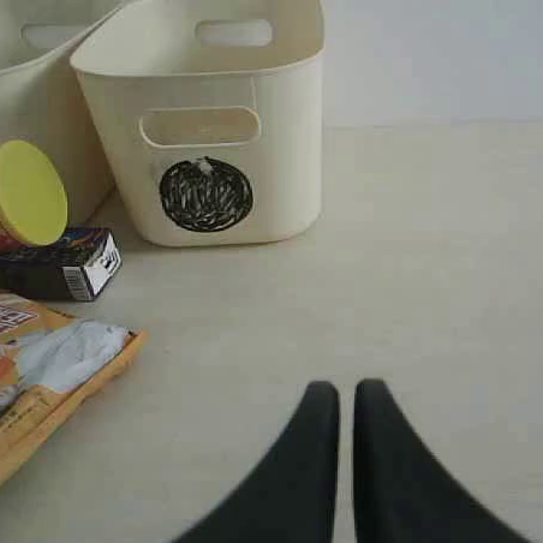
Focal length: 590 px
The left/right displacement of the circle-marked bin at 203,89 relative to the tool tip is 0.09m to the left.
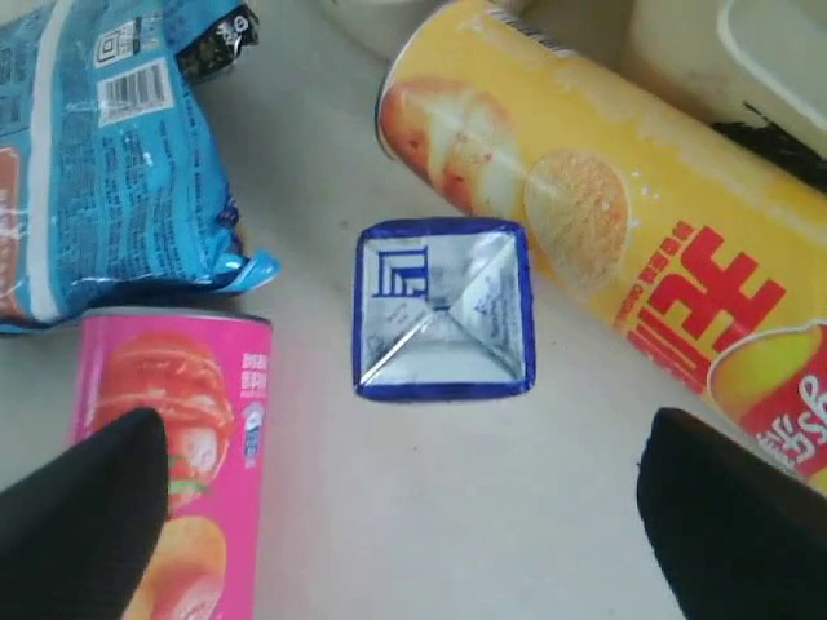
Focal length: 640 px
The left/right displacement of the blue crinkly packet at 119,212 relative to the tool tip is 0.10m to the left.
